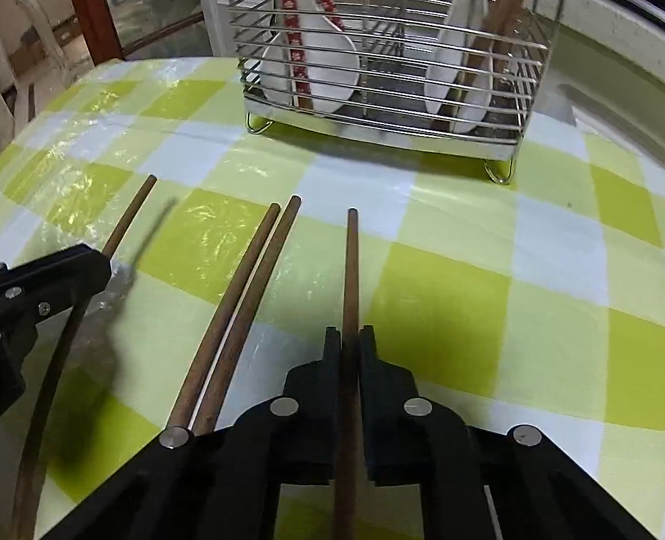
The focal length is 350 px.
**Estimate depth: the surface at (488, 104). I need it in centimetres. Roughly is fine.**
~14 centimeters

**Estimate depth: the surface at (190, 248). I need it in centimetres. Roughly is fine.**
~16 centimeters

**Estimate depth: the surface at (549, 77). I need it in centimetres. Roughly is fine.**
~27 centimeters

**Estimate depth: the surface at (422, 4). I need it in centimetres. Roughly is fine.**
~31 centimeters

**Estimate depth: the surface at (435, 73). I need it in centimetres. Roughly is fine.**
~15 centimeters

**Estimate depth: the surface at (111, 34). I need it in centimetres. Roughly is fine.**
~62 centimeters

